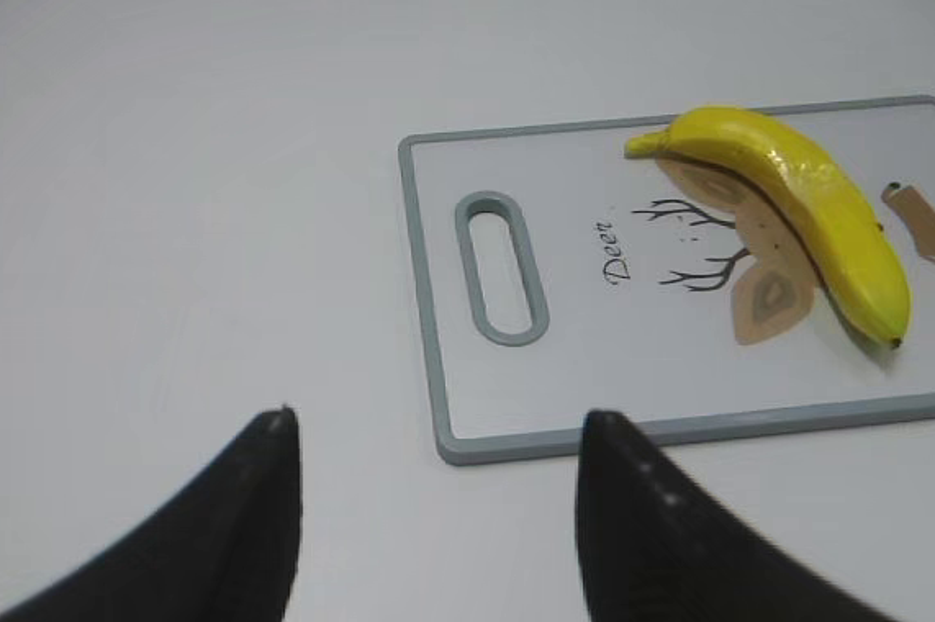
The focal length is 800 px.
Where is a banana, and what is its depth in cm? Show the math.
Position in the image: (821, 203)
Edges: (679, 117), (907, 290)
Span in pixels = √((907 - 679)² + (290 - 117)²) = 286 px
Real span ≈ 15.9 cm
Depth = focal length · real span / span in pixels = 800 · 15.9 / 286 = 44.5 cm
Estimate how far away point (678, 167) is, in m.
0.491
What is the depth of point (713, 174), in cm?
48.6
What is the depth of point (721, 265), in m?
0.440
